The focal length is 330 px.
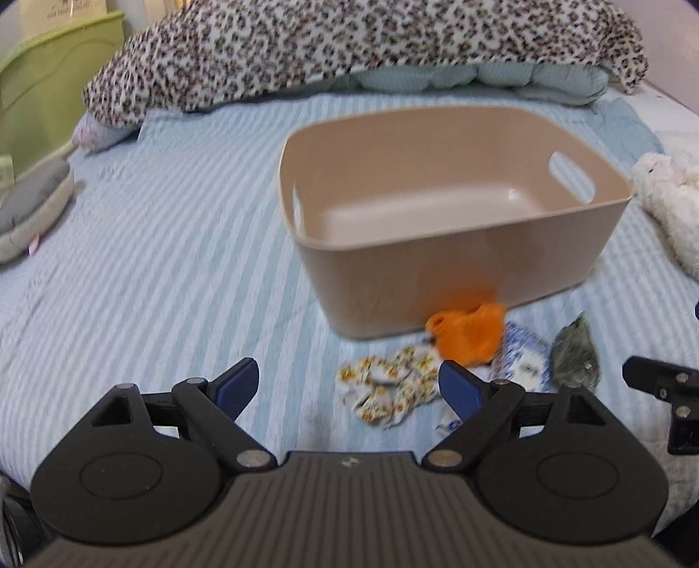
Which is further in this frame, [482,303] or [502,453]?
[482,303]

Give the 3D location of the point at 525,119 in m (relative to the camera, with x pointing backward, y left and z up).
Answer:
(-0.310, -0.208, 0.196)

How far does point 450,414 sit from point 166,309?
0.938 ft

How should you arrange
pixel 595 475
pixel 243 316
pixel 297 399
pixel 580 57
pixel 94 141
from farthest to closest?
1. pixel 94 141
2. pixel 580 57
3. pixel 243 316
4. pixel 297 399
5. pixel 595 475

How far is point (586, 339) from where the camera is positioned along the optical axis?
0.690ft

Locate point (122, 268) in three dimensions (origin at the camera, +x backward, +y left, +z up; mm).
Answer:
(-347, 296, 21)

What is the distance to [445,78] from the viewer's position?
641mm

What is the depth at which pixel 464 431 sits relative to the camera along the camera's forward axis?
69 millimetres

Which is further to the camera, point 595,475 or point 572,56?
point 572,56

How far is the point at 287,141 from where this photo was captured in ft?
0.92

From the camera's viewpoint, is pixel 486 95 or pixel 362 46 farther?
pixel 486 95

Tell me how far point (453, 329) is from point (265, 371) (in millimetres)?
151

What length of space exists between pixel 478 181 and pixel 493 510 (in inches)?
15.76

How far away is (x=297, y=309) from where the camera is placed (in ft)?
0.96

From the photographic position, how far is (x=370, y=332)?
25.7 cm

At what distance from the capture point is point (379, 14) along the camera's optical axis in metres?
0.50

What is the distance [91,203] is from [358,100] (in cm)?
59.0

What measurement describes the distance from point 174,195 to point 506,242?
0.47 m

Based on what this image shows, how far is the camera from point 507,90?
0.67 m

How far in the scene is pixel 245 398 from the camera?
0.12 metres

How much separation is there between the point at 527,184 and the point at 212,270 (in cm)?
39.1

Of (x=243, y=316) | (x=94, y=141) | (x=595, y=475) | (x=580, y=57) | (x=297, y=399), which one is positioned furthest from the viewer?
(x=94, y=141)

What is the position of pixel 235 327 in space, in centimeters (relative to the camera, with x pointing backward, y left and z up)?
(-28.3, 10.5, -4.0)
